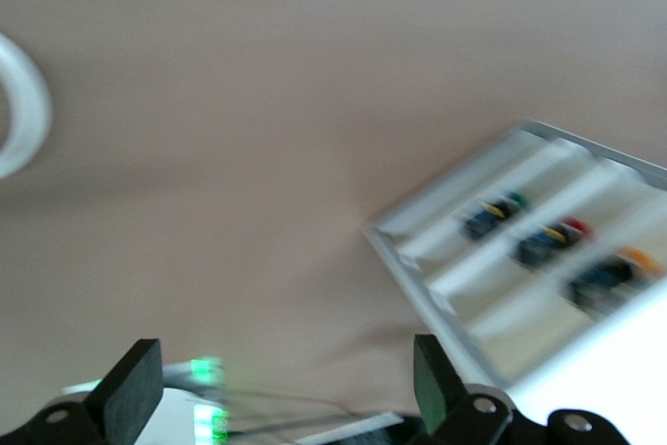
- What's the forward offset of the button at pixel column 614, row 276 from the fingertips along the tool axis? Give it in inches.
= 9.6
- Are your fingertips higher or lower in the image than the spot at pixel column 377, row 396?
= higher
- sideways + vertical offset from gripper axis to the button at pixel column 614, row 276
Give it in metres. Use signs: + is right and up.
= +0.298, -0.048
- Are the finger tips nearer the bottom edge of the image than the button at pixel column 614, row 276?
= yes
